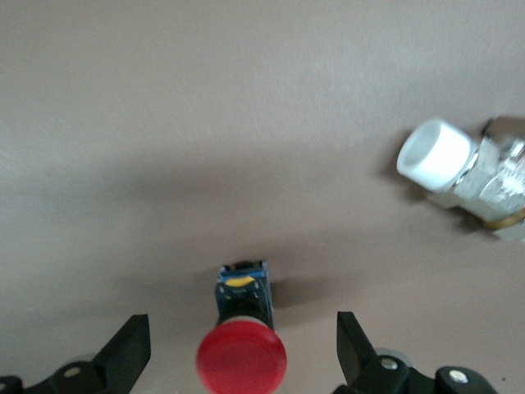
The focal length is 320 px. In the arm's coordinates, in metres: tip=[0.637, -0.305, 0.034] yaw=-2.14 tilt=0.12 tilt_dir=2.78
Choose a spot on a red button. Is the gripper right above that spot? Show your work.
Red button: at (240, 361)
Spot straight below the gripper: (245, 320)
Gap right in the image ~ 0.000 m
Gap up in the image ~ 0.002 m
Image right, in the arm's axes = (cos(yaw), sin(yaw)) = (cos(-2.14), sin(-2.14)) = (-0.539, -0.842)
Image up, in the arm's axes = (-sin(yaw), cos(yaw)) = (0.842, -0.539)
Move = gap right * image right + gap up * image up = 0.000 * (-0.539, -0.842) + 0.002 * (0.842, -0.539) = (0.002, -0.001) m
New position = tip + move = (0.637, -0.305) + (0.002, -0.001) = (0.639, -0.306) m
Distance to move = sqrt(0.002**2 + (-0.001)**2) = 0.002 m
Lined up (within 0.02 m)? 0.002 < 0.02, so yes
